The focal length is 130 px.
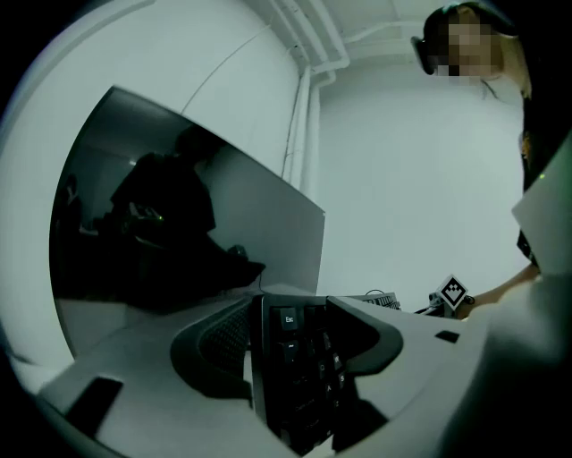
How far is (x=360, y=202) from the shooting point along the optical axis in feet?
2.764

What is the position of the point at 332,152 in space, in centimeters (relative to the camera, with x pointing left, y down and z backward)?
(-36.7, -64.1, -99.3)

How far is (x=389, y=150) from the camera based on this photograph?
0.760 meters

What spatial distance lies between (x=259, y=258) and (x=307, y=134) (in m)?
1.064

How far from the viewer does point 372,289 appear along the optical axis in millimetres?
730

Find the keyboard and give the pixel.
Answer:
(299,359)

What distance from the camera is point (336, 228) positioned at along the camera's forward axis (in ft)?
2.972

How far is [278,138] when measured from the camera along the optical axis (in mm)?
662

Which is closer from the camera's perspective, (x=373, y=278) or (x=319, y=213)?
(x=319, y=213)

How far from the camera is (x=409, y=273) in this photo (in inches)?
24.84

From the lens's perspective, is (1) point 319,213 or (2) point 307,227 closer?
(2) point 307,227

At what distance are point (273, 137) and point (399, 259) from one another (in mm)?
1008

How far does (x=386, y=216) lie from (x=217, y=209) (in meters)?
0.922

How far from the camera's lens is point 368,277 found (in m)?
0.754

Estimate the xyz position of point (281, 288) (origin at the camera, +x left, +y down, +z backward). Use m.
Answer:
(0.018, 0.143, -0.318)

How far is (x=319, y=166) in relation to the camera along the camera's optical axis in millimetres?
1037

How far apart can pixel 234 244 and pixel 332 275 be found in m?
0.818

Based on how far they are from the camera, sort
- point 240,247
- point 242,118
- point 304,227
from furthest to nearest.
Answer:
point 242,118 > point 304,227 > point 240,247
